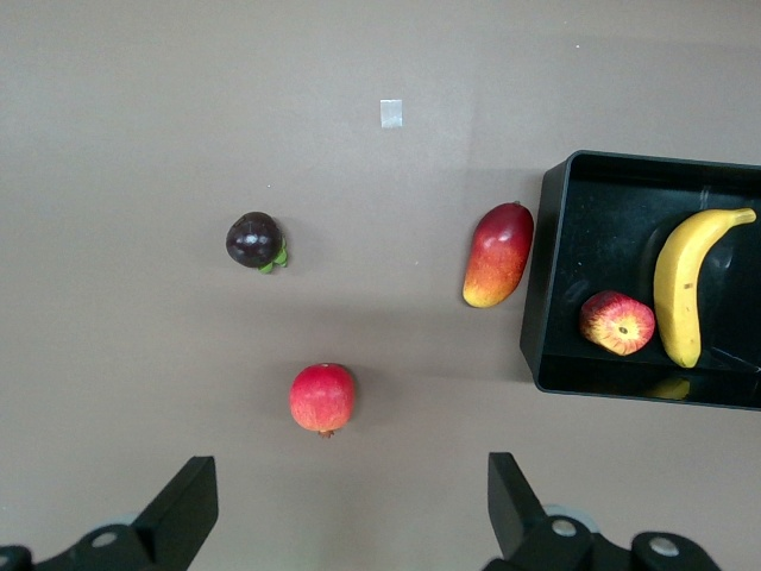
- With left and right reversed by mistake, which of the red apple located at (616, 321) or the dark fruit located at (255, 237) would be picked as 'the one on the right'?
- The dark fruit
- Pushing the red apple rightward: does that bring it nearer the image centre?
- No
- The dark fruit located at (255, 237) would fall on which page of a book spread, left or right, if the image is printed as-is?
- Left
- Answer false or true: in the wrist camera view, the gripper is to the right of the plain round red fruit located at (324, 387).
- True
